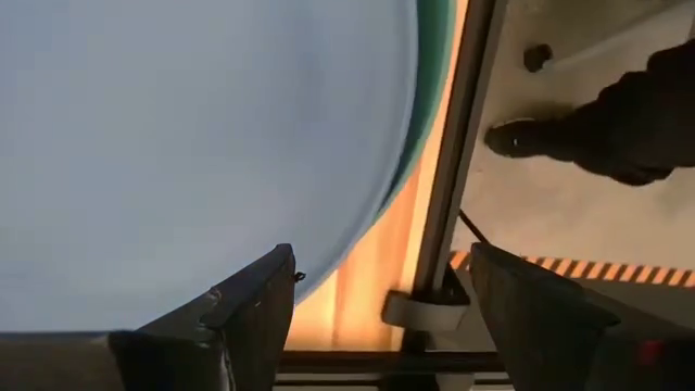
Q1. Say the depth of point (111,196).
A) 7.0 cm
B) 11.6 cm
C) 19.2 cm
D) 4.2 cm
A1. C

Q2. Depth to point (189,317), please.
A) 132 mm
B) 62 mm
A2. B

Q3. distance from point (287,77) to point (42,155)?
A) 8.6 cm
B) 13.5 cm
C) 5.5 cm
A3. B

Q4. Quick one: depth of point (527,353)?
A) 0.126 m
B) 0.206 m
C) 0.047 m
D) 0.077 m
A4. D

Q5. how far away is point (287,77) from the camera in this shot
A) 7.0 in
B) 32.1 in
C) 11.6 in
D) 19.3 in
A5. A

